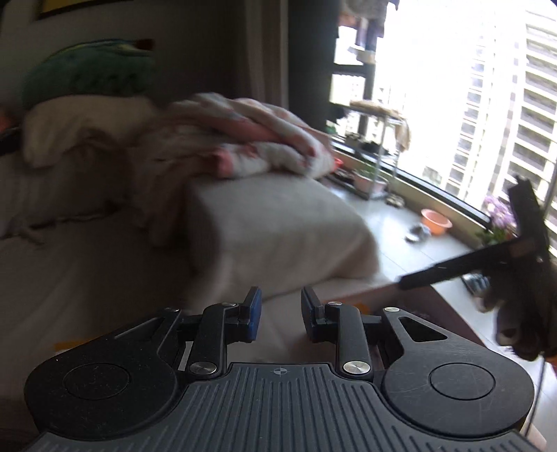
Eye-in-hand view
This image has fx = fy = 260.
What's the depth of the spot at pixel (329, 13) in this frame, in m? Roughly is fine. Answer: 0.68 metres.
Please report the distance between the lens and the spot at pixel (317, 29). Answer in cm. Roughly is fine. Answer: 70 centimetres.
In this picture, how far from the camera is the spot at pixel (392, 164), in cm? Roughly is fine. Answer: 211 centimetres.
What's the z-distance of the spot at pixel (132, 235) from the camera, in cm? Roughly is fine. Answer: 60 centimetres.
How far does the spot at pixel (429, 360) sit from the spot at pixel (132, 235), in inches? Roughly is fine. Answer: 27 inches.
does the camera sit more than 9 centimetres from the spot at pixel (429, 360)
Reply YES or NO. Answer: NO.
